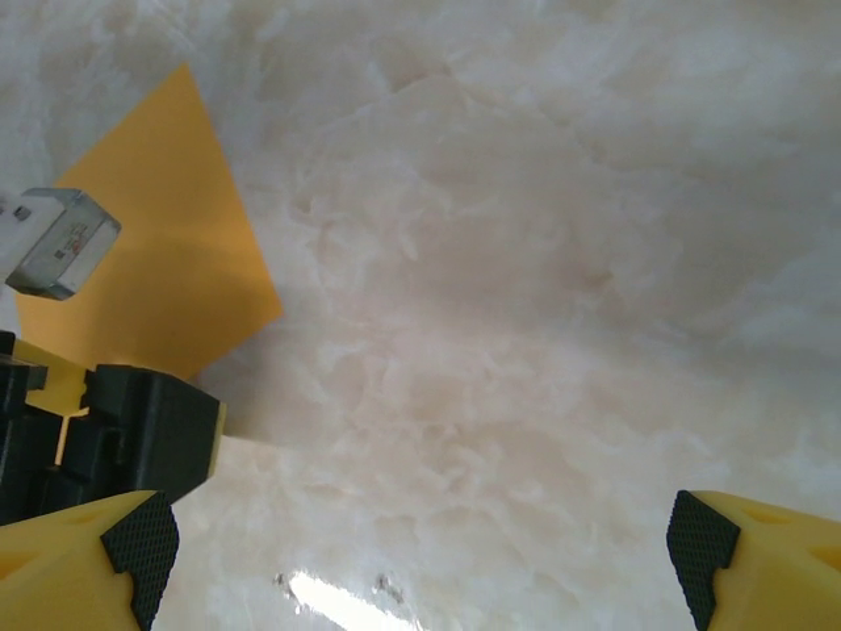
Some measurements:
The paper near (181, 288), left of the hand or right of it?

That's left.

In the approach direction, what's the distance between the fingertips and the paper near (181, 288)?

Close to 8.2 in.

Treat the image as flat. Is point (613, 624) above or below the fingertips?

Point (613, 624) appears below the fingertips in the image.

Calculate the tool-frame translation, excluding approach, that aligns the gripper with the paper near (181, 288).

It's 5.4 in left and 1.6 in down.

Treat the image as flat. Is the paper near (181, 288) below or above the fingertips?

In the image, the paper near (181, 288) is above the fingertips.

